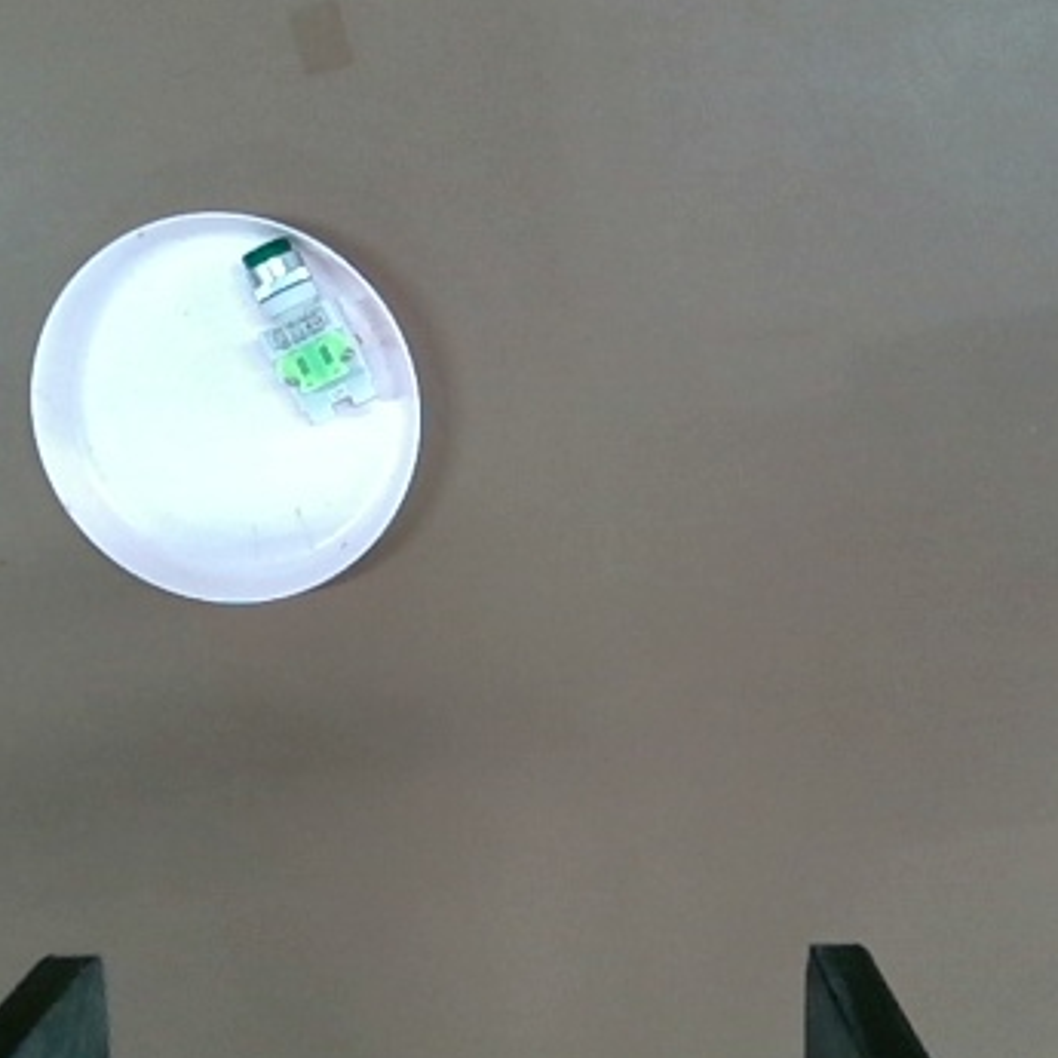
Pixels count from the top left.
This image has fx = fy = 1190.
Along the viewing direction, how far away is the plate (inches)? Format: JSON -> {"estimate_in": 22.8}
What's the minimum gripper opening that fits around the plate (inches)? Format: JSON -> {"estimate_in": 7.3}
